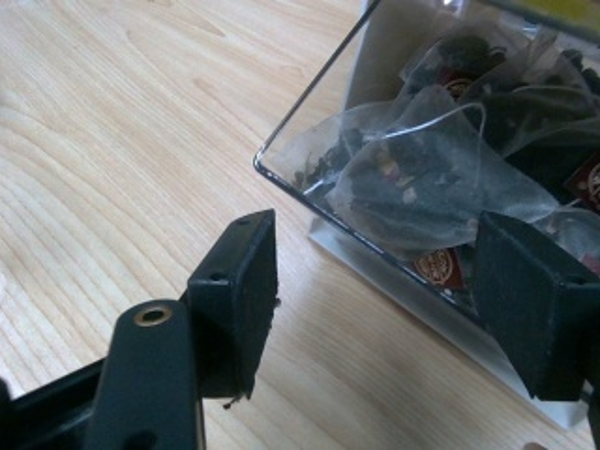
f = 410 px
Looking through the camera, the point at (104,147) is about 24.9 centimetres away.
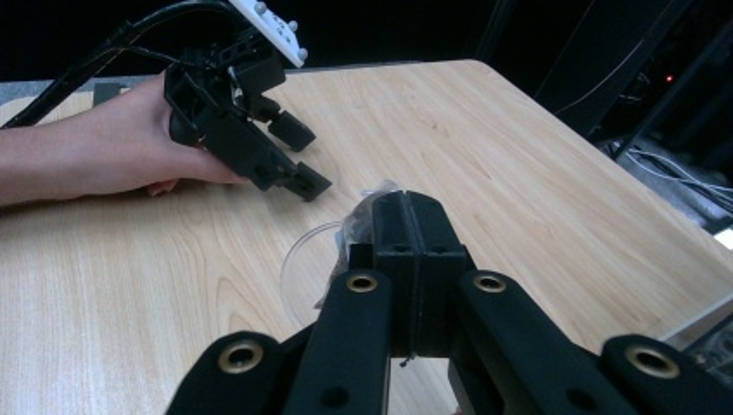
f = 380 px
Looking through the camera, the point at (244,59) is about 23.8 centimetres away.
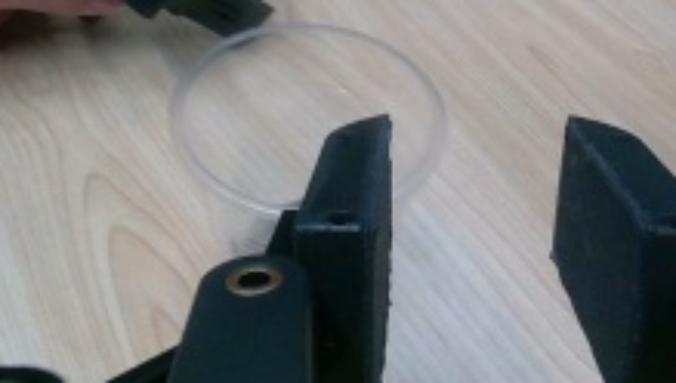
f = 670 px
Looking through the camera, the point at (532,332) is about 24.4 centimetres away.
